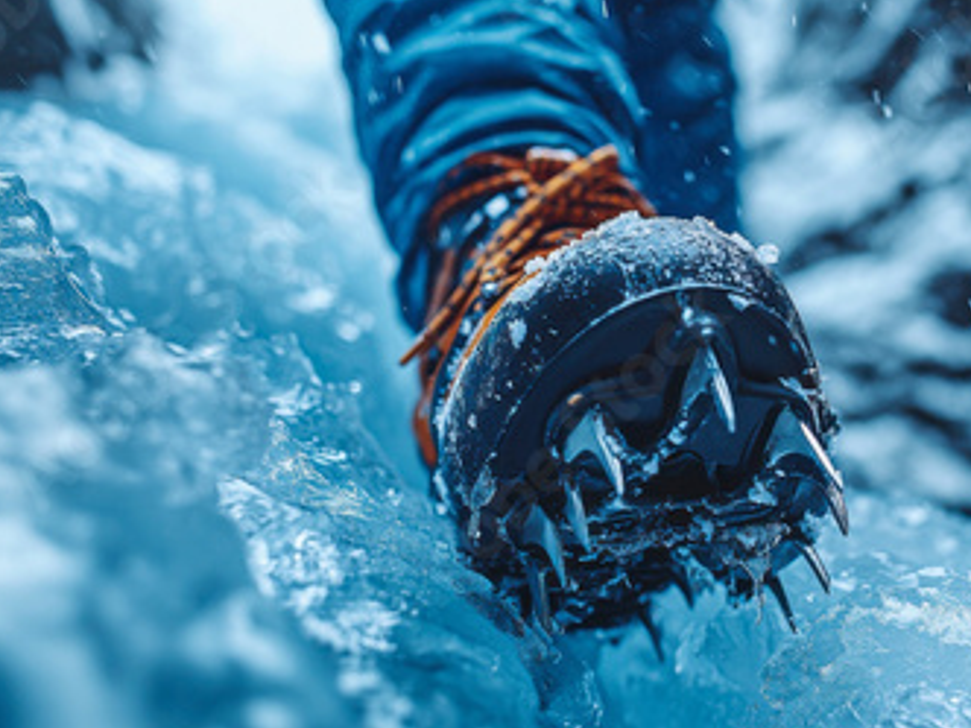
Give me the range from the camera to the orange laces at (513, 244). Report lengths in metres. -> Approximately 0.305 metres
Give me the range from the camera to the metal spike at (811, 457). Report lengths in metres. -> Approximately 0.231 metres
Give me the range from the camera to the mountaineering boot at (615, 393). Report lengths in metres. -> Approximately 0.221 metres
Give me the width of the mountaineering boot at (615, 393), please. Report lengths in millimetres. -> Approximately 112 millimetres
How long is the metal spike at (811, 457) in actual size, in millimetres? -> Approximately 39 millimetres
